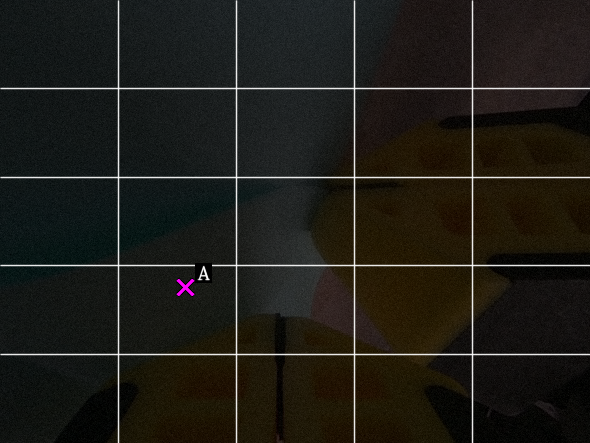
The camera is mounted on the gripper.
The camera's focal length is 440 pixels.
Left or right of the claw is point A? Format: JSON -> {"result": "left"}
